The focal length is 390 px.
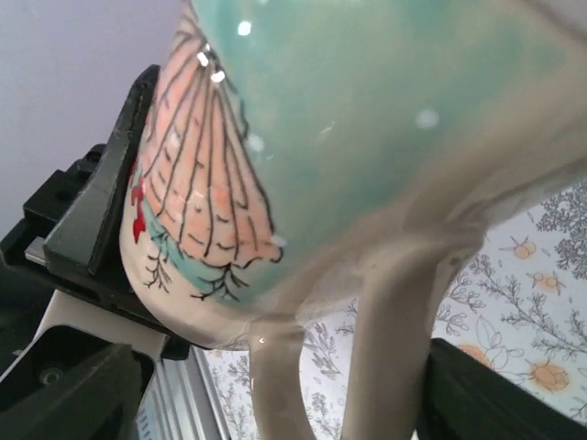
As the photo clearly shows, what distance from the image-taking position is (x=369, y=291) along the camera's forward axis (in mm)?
83

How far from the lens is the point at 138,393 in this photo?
0.10 m

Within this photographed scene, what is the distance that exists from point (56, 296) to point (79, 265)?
2.7 centimetres

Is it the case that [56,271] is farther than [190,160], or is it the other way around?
[56,271]

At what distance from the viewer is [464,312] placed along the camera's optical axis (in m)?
0.33

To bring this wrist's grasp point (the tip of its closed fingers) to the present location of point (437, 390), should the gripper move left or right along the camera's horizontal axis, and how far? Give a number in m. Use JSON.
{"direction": "right", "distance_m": 0.035}

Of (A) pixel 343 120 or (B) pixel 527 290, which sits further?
(B) pixel 527 290

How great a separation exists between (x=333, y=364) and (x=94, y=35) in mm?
622

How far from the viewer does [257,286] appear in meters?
0.10

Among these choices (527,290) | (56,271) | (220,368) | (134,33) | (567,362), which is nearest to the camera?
(56,271)

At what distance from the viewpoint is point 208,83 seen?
7.3cm

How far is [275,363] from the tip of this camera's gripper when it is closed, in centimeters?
2.8

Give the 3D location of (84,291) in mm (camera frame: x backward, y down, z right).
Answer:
(-157, 29, -86)

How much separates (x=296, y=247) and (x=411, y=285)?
0.081ft

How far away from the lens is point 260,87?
2.53 inches

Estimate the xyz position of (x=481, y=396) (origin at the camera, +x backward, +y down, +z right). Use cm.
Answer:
(-7.0, 3.1, 3.3)

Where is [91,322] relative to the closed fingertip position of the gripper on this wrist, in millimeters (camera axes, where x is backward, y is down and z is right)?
(-58, 6, -78)

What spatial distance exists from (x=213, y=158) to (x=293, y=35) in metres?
0.03

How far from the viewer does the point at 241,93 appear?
0.221ft

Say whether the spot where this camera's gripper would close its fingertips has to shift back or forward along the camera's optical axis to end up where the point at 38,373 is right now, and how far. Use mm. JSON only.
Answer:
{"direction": "forward", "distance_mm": 28}

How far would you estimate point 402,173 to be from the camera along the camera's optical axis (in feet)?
0.22

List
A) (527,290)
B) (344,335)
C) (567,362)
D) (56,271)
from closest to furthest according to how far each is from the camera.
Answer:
(56,271) → (567,362) → (527,290) → (344,335)

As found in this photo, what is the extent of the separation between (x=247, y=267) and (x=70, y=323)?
0.324 ft

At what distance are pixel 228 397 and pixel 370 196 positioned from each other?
468 millimetres

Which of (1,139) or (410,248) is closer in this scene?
(410,248)

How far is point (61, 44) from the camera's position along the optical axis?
0.61 metres

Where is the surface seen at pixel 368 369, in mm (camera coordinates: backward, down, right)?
(-84, 32, 16)
